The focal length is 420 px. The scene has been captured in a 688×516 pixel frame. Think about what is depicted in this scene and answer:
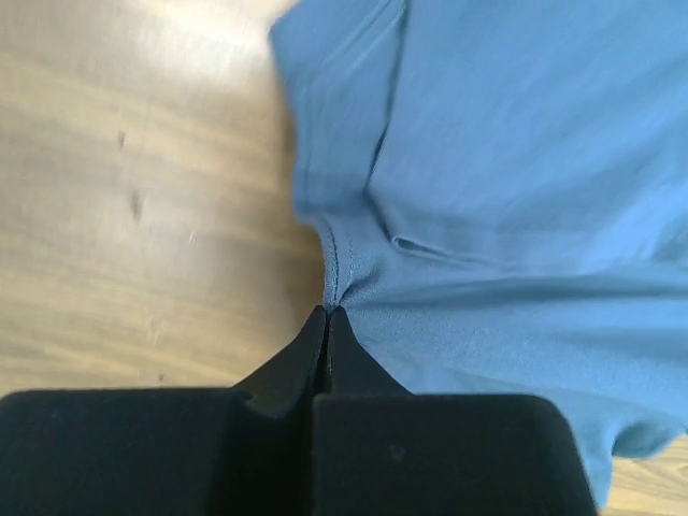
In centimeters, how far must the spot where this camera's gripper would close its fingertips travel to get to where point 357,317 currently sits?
4.8

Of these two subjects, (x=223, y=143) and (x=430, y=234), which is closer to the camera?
(x=223, y=143)

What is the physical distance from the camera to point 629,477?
308 mm

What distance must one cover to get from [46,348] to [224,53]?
15.9cm

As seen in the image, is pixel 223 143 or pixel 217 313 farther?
pixel 217 313

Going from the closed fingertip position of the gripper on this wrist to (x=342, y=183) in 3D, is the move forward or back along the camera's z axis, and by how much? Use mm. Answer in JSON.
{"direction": "forward", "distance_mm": 38}

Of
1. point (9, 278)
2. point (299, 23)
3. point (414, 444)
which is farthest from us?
point (9, 278)

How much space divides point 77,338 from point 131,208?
0.232ft

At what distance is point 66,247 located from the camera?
18.4 centimetres

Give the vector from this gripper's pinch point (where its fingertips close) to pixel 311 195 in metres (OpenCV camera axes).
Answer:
(-0.010, -0.047, 0.037)

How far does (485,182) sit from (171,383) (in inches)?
7.25

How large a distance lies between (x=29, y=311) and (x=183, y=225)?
83 millimetres

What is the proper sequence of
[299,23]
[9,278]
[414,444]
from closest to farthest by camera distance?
[414,444] < [299,23] < [9,278]

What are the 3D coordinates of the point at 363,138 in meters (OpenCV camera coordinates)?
(0.007, -0.055, 0.182)

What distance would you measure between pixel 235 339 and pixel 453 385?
0.12m

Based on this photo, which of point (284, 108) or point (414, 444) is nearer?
point (414, 444)

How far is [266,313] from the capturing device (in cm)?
20.9

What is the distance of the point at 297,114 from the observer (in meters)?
0.17

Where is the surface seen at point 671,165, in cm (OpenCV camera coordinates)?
(16.3, -5.0, 20.9)

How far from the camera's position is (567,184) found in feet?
0.66

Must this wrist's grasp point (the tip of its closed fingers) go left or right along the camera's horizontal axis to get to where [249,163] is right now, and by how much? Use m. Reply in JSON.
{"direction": "left", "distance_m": 0.036}

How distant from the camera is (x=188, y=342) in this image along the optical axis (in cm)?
20.7

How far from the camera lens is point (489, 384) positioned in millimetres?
237

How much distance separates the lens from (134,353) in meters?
0.20

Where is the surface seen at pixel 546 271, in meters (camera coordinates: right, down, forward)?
(0.101, 0.004, 0.212)

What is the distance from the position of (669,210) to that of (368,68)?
0.17m

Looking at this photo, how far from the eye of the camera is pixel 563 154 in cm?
19.8
